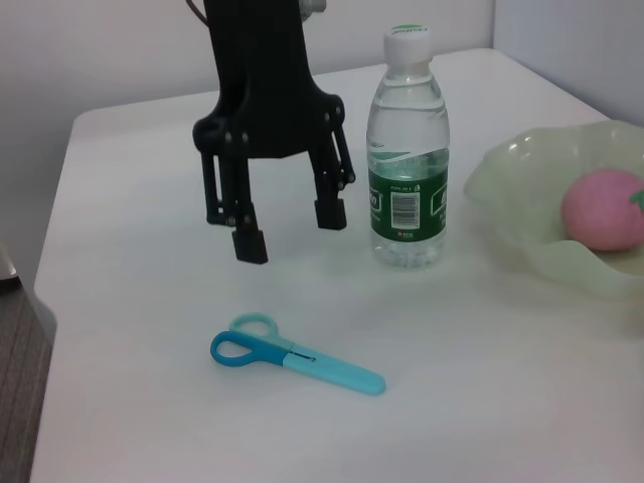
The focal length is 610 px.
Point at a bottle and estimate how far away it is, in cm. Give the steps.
Position in the image: (407, 152)
Edges: (408, 25), (408, 267)
Size in pixels = 267 − 25 = 242 px
Actual size ≈ 17.8 cm
Distance from the camera = focal length × actual size ÷ size in pixels = 610 × 17.8 ÷ 242 = 44.9 cm
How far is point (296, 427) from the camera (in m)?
0.365
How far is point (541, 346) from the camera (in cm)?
40.5
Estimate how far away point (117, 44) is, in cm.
80.7
